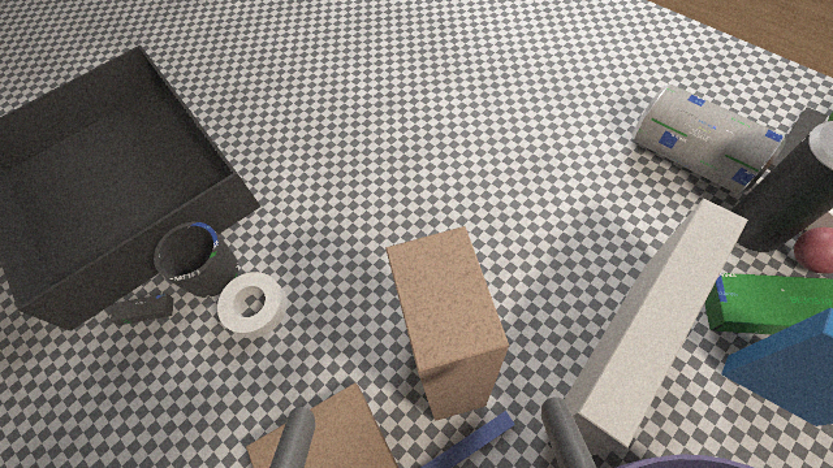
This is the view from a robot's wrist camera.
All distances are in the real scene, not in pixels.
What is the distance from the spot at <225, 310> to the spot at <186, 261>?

81 mm

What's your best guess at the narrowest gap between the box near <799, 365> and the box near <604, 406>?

62 mm

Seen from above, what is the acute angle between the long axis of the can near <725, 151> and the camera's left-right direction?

41°

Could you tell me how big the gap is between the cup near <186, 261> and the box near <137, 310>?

14 mm

